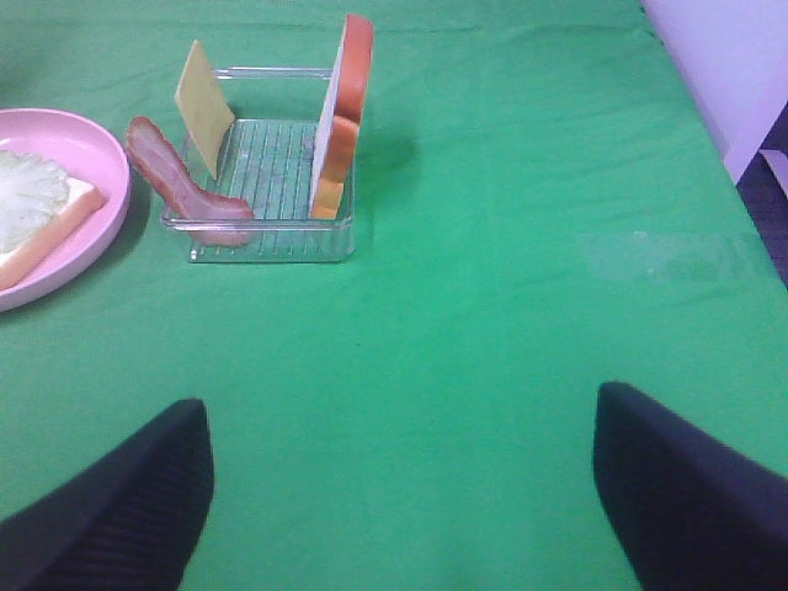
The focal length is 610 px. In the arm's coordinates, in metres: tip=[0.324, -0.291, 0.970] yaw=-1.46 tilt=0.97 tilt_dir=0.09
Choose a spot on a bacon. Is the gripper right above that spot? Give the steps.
Bacon: at (154, 156)
Spot straight below the gripper: below the image
Error right in the image ≈ -0.153 m
Error up in the image ≈ 0.265 m
Image right, in the arm's axes = (cos(yaw), sin(yaw)) = (cos(-1.46), sin(-1.46)) = (0.111, -0.994)
Image up, in the arm's axes = (-sin(yaw), cos(yaw)) = (0.994, 0.111)
Move = error right · image right + error up · image up = -0.153 · (0.111, -0.994) + 0.265 · (0.994, 0.111) = (0.246, 0.181) m
New position = tip + move = (0.324, -0.291) + (0.246, 0.181) = (0.570, -0.110) m
Length of the move = √(0.246² + 0.181²) = 0.305 m
Lined up (within 0.02 m)? 0.305 ≥ 0.02, so no
